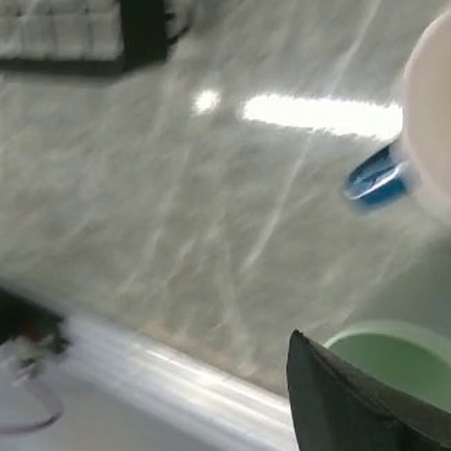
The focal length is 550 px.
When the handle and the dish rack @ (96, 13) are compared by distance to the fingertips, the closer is the handle.
